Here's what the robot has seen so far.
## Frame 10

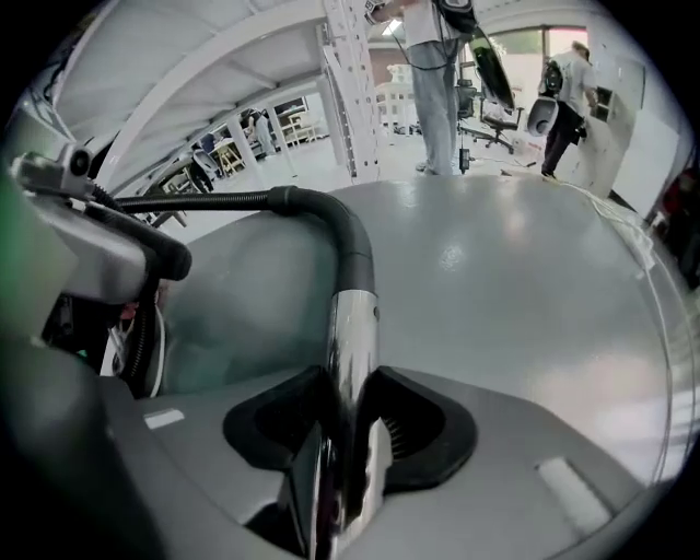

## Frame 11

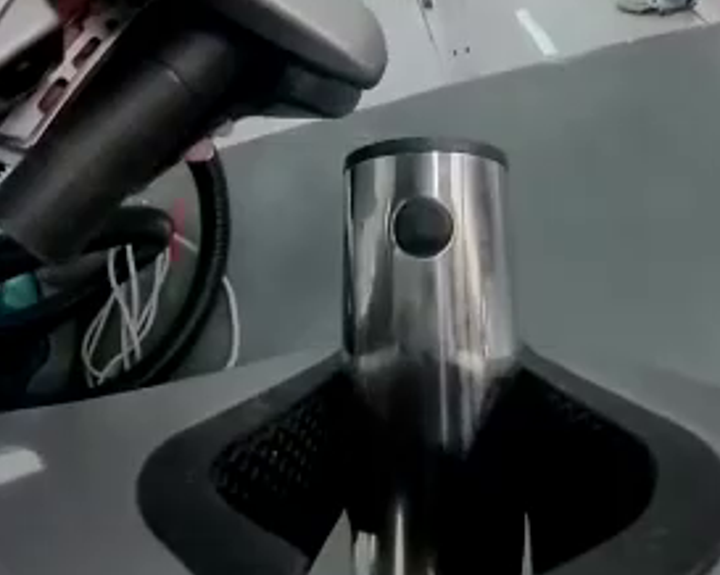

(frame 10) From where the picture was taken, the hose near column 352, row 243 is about 136 mm away.
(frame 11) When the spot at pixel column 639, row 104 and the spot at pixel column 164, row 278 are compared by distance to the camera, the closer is the spot at pixel column 639, row 104.
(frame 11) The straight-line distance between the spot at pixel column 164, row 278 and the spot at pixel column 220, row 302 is 117 mm.
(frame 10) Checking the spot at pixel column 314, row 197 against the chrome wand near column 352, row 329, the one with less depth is the chrome wand near column 352, row 329.
